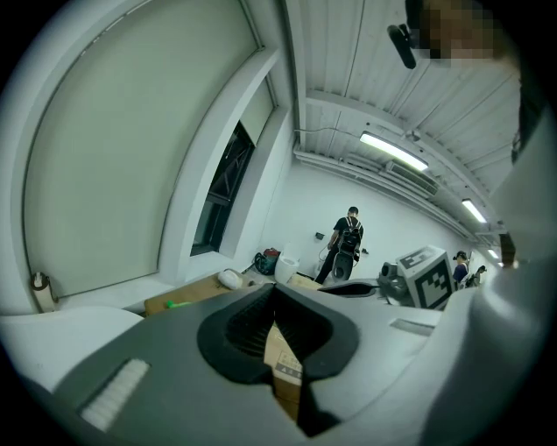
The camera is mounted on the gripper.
**Question:** Range to the surface at column 375, row 123?
**Answer:** 1.25 m.

**Question:** Range to the surface at column 310, row 125?
**Answer:** 2.05 m.

**Question:** Range to the surface at column 292, row 183?
**Answer:** 2.93 m.

